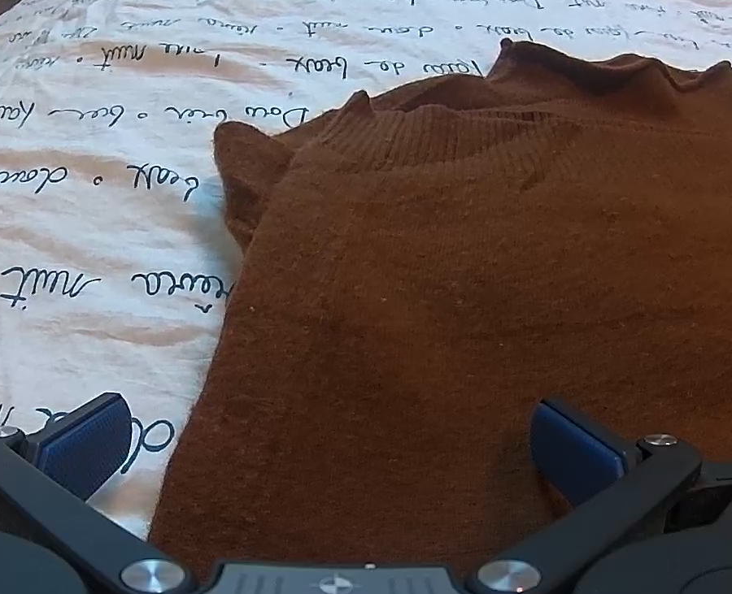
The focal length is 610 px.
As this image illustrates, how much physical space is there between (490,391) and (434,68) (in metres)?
0.25

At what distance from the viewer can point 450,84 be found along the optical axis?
0.30 m

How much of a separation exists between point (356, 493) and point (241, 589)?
8.6 cm

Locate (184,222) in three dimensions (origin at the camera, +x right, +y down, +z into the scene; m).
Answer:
(-0.076, -0.031, 0.244)

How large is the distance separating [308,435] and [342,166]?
0.12m

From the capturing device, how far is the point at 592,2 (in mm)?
451

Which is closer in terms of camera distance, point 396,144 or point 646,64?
point 396,144

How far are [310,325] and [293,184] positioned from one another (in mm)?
65

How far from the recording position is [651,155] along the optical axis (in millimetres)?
263

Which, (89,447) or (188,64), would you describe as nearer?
(89,447)

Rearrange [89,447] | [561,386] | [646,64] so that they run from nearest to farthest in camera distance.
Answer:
[89,447] < [561,386] < [646,64]

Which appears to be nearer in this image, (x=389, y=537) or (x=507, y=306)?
(x=389, y=537)

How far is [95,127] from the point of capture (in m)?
0.30

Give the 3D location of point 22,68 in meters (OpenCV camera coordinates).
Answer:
(-0.236, -0.155, 0.347)

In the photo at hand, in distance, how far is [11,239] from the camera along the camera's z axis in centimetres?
23.5

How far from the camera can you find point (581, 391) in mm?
167

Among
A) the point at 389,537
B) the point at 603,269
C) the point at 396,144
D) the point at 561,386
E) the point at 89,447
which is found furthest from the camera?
the point at 396,144

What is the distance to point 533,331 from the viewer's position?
0.18 metres

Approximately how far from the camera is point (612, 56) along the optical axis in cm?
36.8

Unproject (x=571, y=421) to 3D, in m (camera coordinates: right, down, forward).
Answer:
(0.044, 0.027, 0.122)

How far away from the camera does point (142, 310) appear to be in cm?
21.0

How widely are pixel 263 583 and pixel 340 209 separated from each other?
15.4 centimetres

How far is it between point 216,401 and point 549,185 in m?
0.16
